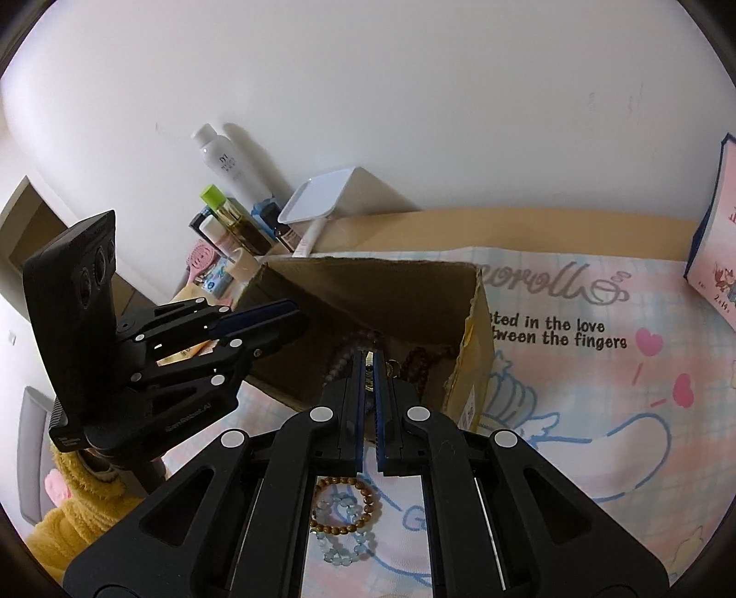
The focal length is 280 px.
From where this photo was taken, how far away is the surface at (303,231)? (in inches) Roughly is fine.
It's 15 in away.

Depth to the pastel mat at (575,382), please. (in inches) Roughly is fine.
Somewhere near 7 in.

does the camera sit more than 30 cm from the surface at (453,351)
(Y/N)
N

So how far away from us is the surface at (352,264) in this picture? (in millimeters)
Somewhere near 178 mm.

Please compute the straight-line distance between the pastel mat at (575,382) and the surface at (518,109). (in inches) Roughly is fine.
Just about 10 in.

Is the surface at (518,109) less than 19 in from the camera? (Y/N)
Y

